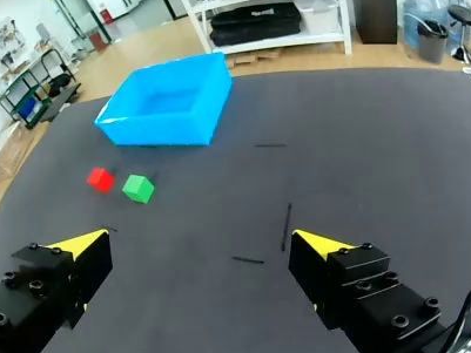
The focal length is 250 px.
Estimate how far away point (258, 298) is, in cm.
21.9
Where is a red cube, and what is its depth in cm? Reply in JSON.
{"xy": [100, 180], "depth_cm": 39.8}
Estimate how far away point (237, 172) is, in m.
0.336
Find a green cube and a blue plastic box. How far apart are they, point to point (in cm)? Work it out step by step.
Green cube: at (140, 189), depth ≈ 34.9 cm
Blue plastic box: at (168, 103), depth ≈ 51.2 cm
Difference across the image ≈ 15.5 cm
Depth difference = 51.2 - 34.9 = 16.3 cm
Total distance = √(difference across the image² + depth difference²) = √(15.5² + 16.3²) = 22.5 cm
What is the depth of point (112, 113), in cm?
46.5
